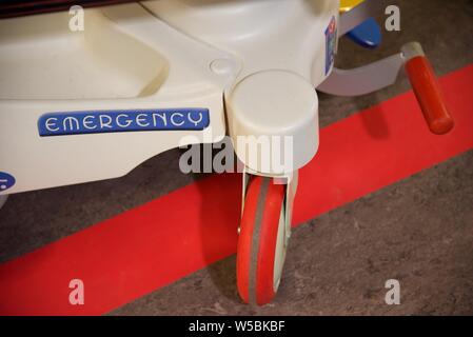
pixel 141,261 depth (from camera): 5 feet.
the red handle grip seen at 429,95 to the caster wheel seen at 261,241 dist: 1 foot.
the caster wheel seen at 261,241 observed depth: 4 feet.
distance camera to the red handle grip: 4 feet.
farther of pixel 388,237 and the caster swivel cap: Pixel 388,237.
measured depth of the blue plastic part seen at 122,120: 4 feet.
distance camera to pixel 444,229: 5 feet.
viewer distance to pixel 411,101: 5 feet.
